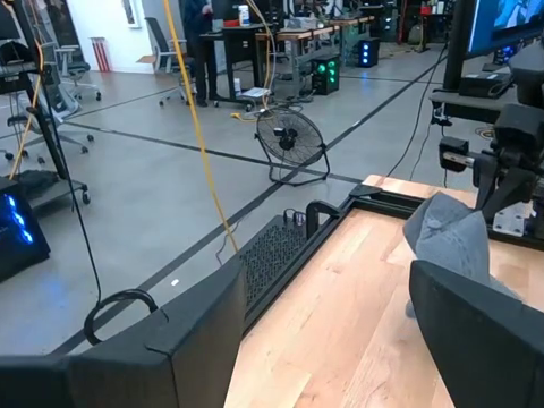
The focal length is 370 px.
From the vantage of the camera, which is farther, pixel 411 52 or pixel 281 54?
pixel 411 52

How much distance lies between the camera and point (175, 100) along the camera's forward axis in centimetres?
518.4

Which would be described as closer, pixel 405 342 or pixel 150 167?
pixel 405 342

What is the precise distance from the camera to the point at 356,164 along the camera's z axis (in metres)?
3.05

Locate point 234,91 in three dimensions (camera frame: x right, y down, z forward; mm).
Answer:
(-480, -1447, 4749)

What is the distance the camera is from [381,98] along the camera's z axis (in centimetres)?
472.6

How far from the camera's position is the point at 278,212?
2.49 metres

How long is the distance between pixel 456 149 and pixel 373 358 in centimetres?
30.6

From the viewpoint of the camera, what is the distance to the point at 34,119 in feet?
8.94

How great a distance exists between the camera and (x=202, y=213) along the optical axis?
2.55 meters

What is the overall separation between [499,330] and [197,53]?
4.89 m

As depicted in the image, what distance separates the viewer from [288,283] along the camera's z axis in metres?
0.61

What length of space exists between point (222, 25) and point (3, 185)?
3.12m

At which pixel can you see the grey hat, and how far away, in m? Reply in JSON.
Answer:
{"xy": [456, 231], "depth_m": 0.401}

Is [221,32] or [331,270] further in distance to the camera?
[221,32]

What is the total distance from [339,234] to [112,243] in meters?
1.97

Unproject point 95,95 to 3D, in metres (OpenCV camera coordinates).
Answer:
(-2.574, -1.586, 5.490)

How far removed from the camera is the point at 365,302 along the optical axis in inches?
22.31
